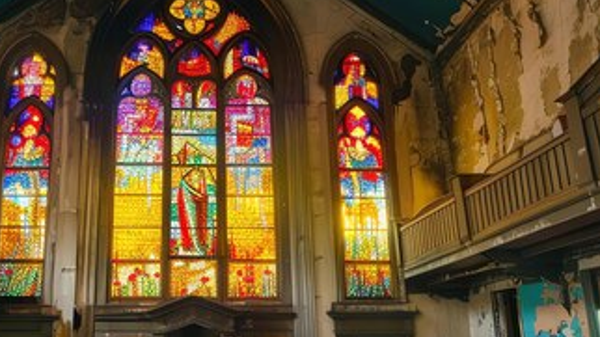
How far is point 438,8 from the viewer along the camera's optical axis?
508 inches

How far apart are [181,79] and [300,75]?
8.87 ft

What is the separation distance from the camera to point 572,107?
23.0ft

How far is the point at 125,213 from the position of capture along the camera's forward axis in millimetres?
12449

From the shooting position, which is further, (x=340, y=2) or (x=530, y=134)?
(x=340, y=2)

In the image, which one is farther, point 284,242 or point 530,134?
point 284,242

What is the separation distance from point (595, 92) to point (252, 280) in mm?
7688

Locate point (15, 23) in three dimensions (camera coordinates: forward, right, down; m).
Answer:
(13.00, -6.44, -3.32)

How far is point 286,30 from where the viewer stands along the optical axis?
46.2 ft

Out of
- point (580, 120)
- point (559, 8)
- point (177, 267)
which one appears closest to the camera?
point (580, 120)

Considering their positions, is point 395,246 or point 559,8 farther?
point 395,246

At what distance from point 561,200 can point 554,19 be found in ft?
13.4

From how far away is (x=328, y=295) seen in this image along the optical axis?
12.6 meters

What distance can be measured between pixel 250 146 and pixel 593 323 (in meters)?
7.30

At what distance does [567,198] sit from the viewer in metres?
7.06

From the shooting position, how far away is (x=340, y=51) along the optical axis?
14165mm

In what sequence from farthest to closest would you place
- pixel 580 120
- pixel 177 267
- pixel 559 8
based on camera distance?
pixel 177 267
pixel 559 8
pixel 580 120

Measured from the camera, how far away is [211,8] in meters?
14.4

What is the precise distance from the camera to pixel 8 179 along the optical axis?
39.8 ft

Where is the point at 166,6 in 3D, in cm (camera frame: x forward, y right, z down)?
(1418, -318, -385)

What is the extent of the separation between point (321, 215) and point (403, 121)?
289cm

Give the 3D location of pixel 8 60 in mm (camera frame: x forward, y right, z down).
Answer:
(12822, -6544, -2454)

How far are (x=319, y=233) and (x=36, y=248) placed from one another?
19.5ft
